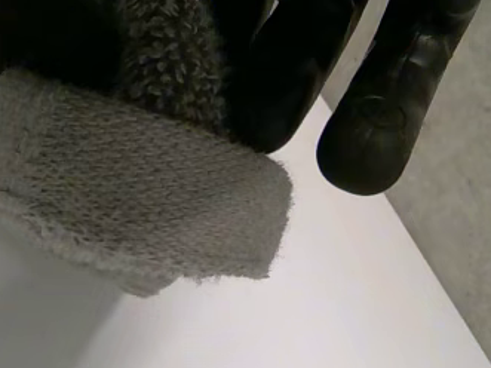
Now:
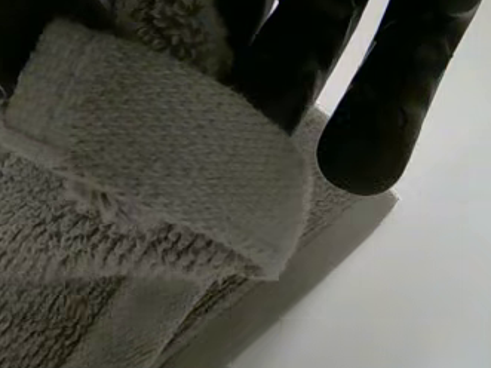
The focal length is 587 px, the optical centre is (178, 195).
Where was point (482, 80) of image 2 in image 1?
[365, 350]
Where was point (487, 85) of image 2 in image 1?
[367, 355]
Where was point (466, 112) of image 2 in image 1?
out of view
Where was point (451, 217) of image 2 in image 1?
out of view
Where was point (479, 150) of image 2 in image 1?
out of view
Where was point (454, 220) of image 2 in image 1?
out of view
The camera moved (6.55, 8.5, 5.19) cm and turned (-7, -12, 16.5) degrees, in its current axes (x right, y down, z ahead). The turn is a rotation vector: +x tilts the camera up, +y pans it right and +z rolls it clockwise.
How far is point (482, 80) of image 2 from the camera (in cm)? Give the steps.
Same point in image 1: (365, 350)
Lens distortion: small
With the camera's turn undone = (365, 350) rotated by (7, 12, -16.5) degrees = (536, 206)
Shift in y = 206 - 80 = 126 px
Pixels from centre = 206 - 195 = 11 px
Depth = (focal length · move down - pixels from centre · move ahead) / shift = (587 · 8.5 - 11 · 5.19) / 126 = (4989.5 - 57.09) / 126 = 4932.41 / 126 = 39.1 cm
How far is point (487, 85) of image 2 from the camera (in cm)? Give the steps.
Same point in image 1: (367, 355)
Lens distortion: small
With the camera's turn undone = (367, 355) rotated by (7, 12, -16.5) degrees = (540, 210)
Shift in y = 210 - 85 = 125 px
Pixels from centre = 210 - 195 = 15 px
Depth = (focal length · move down - pixels from centre · move ahead) / shift = (587 · 8.5 - 15 · 5.19) / 125 = (4989.5 - 77.85) / 125 = 4911.65 / 125 = 39.3 cm
